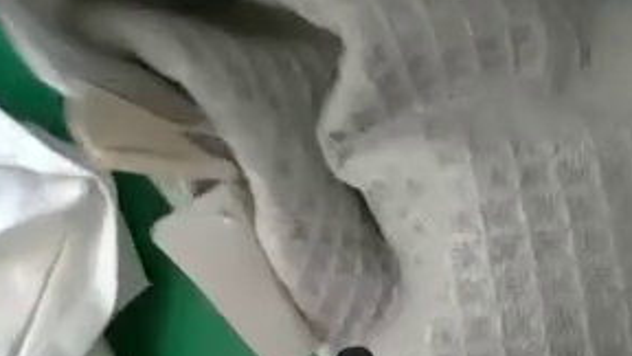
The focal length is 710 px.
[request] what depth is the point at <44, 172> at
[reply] 229 millimetres
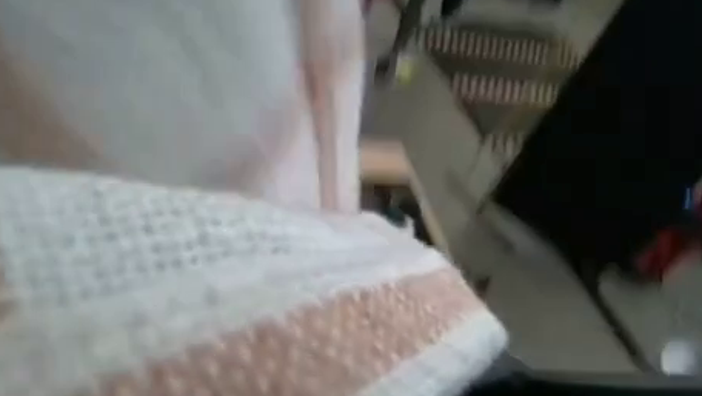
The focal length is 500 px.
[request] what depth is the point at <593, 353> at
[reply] 1876 millimetres
